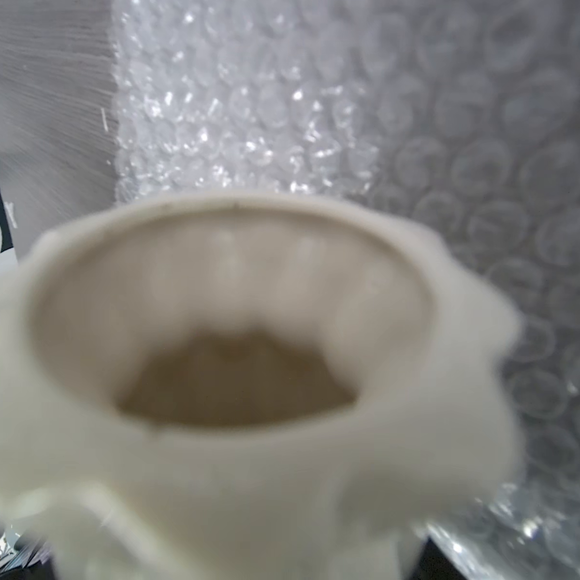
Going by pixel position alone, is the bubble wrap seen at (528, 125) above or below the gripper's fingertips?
above

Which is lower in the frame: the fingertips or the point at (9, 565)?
the point at (9, 565)

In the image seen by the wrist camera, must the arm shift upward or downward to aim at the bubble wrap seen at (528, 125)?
up

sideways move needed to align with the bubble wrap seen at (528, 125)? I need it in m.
right: 0.045 meters

